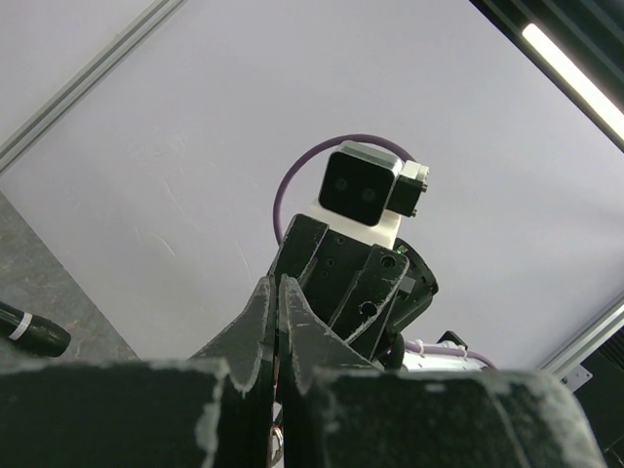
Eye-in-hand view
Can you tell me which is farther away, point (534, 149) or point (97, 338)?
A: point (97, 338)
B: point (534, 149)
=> B
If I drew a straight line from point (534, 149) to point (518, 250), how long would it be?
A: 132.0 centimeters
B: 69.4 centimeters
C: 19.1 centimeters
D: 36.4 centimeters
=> C
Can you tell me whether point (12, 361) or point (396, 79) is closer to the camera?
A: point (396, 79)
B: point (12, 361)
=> B
